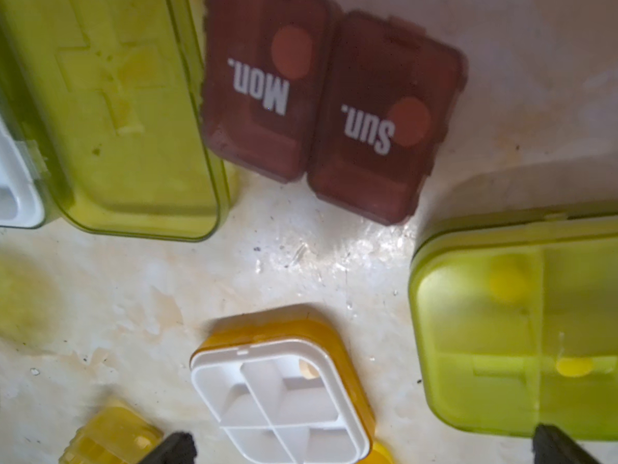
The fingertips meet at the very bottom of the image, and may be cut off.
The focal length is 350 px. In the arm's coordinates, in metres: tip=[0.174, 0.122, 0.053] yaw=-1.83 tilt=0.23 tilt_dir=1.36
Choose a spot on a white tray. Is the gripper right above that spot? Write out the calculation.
White tray: pixel (285, 414)
Going straight down, the gripper lands at: (389, 339)
Offset right in the image: about -0.040 m
Offset up in the image: about -0.030 m
Image right, in the arm's axes = (cos(yaw), sin(yaw)) = (cos(-1.83), sin(-1.83)) = (-0.256, -0.967)
Image up, in the arm's axes = (-sin(yaw), cos(yaw)) = (0.967, -0.256)
Move = offset right * image right + offset up * image up = -0.040 * (-0.256, -0.967) + (-0.030) * (0.967, -0.256) = (-0.019, 0.046) m
New position = tip + move = (0.174, 0.122) + (-0.019, 0.046) = (0.155, 0.168) m
Length of the move = sqrt((-0.019)^2 + 0.046^2) = 0.050 m
Lined up (within 0.02 m)? 0.050 >= 0.02, so no
